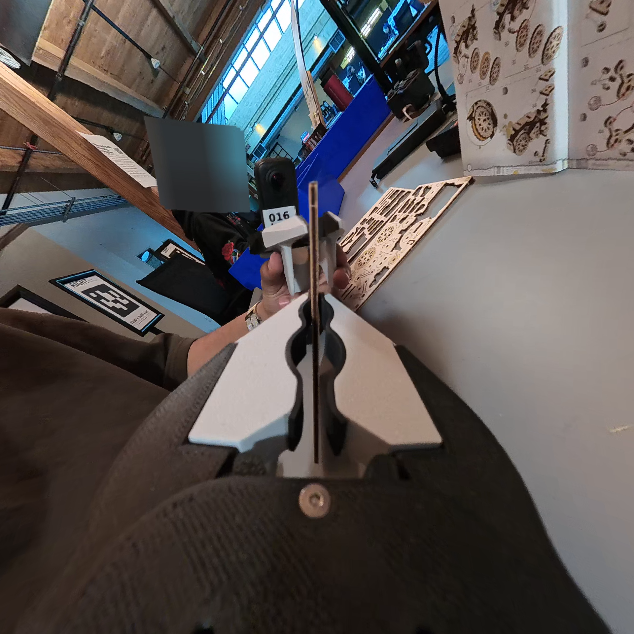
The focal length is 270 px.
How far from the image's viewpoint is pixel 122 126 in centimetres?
461.0

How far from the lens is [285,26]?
4.94 metres

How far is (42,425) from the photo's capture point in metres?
0.27

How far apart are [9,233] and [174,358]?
4865 millimetres

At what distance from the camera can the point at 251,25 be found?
4.82 metres

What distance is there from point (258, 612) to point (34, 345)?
418 mm

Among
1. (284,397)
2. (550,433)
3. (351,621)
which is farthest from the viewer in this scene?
(550,433)

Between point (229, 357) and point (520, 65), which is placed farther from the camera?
point (520, 65)

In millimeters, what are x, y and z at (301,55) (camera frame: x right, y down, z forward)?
(-57, -998, 1015)

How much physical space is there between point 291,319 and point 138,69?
614.2 cm

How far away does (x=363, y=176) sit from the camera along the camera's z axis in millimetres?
589

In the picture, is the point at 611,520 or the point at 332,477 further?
the point at 332,477

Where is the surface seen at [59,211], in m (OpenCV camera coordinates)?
(-3.554, -1.457, 3.672)

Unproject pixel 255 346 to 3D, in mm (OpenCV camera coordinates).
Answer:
(-22, 10, 94)

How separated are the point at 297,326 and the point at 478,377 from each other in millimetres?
99

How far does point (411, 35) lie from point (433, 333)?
10.548ft

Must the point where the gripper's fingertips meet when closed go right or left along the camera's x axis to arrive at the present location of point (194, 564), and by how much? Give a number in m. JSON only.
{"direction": "left", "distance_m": 0.019}

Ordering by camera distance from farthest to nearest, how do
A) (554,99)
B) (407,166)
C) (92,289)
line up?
(92,289) → (407,166) → (554,99)

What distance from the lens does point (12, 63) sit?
214.7 cm

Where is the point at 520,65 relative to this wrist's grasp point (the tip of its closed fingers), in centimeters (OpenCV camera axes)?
(12.0, -13.4, 0.5)

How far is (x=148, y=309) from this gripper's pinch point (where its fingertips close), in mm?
1199

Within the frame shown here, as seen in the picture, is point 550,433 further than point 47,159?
No

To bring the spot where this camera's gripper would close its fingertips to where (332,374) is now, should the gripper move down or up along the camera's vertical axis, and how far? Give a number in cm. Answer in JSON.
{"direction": "down", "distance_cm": 6.3}

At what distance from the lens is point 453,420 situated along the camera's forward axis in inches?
2.72

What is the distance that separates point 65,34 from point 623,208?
4.91 meters

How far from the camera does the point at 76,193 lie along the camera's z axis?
450.6cm

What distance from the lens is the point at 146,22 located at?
3658 mm
